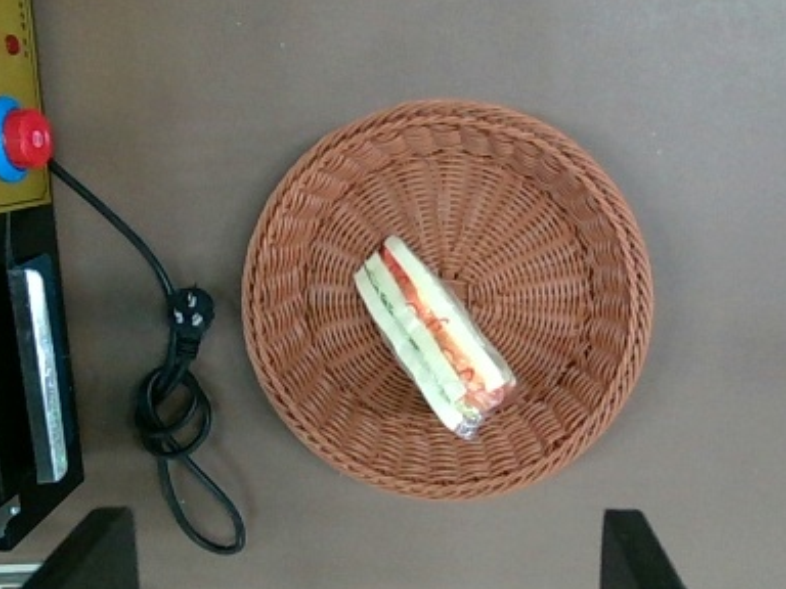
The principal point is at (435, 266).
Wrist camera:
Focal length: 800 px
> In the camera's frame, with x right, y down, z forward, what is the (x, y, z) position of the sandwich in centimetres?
[0.0, 4.8, 53.3]
